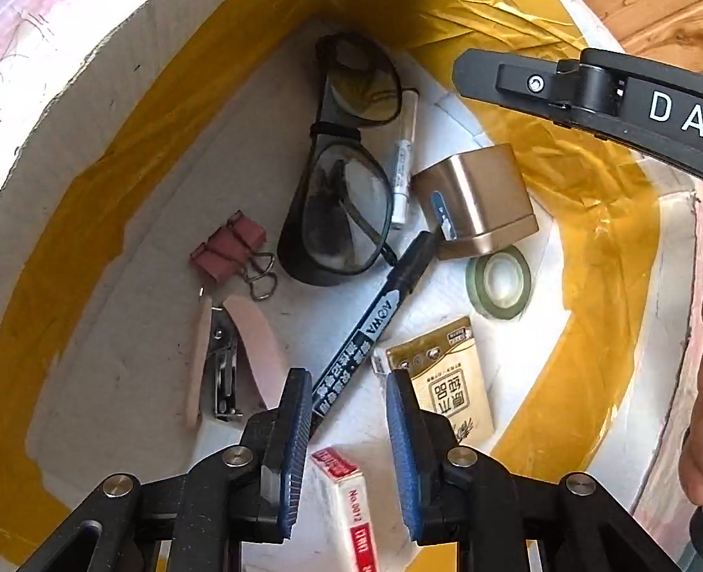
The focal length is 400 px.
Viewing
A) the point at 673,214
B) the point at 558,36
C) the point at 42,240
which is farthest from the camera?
the point at 673,214

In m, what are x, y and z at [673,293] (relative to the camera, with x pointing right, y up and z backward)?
(0.162, -0.005, -0.151)

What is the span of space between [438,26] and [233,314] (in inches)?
6.96

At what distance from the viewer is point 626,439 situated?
138 mm

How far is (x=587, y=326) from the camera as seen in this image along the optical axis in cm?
19.7

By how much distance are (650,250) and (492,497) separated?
0.624ft

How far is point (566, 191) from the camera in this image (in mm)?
230

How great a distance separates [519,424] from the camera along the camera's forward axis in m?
0.201

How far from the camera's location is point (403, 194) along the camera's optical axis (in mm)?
211

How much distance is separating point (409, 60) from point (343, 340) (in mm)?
164

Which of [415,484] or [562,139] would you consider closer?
[415,484]

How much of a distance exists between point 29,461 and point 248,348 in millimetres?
120

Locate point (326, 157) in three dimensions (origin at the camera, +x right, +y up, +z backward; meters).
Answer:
(-0.012, 0.064, -0.192)

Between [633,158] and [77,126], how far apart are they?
0.803 feet

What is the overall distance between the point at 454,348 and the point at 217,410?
0.390 ft

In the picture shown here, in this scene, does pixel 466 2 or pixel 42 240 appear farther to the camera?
pixel 466 2

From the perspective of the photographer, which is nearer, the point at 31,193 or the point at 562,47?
the point at 31,193

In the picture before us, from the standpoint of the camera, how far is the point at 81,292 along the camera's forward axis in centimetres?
12.8

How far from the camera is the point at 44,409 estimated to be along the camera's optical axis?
136 millimetres

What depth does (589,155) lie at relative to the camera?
19.3 centimetres

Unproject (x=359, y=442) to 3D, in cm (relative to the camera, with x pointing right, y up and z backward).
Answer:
(0.4, -8.4, -20.2)

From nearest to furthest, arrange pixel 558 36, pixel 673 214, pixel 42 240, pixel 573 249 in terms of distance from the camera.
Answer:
pixel 42 240 → pixel 558 36 → pixel 673 214 → pixel 573 249

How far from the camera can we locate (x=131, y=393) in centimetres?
16.0
